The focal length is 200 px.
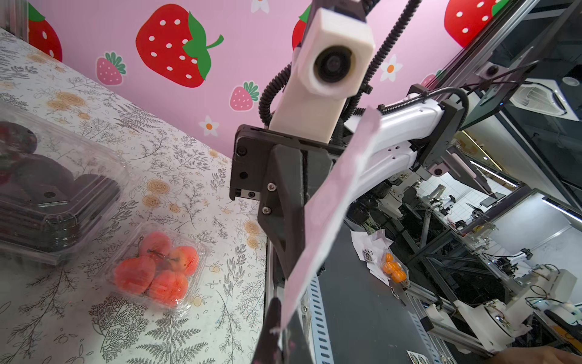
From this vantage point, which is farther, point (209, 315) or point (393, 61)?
point (393, 61)

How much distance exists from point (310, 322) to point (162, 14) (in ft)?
2.324

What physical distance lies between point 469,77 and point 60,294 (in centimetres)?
87.3

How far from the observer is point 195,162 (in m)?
0.504

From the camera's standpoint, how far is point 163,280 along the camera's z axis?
23.9 cm

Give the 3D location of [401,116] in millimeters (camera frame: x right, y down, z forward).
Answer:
(177, -102, 306)

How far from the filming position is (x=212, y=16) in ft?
1.599

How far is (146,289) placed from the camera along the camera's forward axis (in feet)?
0.743

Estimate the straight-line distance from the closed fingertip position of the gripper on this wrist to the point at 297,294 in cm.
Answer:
1.5

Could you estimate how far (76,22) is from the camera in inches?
19.43

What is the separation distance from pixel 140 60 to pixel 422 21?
716 mm

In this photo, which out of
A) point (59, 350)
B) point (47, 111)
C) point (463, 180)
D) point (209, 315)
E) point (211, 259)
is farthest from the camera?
point (463, 180)

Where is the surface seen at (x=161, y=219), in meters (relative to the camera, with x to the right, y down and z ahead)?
(-0.206, 0.048, 0.341)

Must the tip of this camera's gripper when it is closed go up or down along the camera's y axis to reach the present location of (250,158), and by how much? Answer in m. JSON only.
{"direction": "up", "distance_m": 0.072}

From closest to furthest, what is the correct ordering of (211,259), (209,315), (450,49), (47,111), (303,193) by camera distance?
(303,193) < (209,315) < (211,259) < (47,111) < (450,49)

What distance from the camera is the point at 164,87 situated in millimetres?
561

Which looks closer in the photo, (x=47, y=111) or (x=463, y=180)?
(x=47, y=111)

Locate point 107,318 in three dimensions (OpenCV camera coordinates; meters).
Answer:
(-0.191, 0.131, 0.219)

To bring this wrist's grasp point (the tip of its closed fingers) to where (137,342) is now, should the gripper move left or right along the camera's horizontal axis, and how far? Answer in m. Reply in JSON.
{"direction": "left", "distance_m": 0.159}

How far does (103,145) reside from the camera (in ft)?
1.258

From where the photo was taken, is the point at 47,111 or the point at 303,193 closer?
the point at 303,193

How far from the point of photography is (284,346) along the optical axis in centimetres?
6.5

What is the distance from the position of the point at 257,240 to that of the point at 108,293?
0.798 feet

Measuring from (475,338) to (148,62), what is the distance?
1261mm

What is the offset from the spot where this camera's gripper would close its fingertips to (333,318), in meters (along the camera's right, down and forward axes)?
(0.096, 0.185, 0.300)

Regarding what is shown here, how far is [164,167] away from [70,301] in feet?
0.883

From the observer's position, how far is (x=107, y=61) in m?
0.530
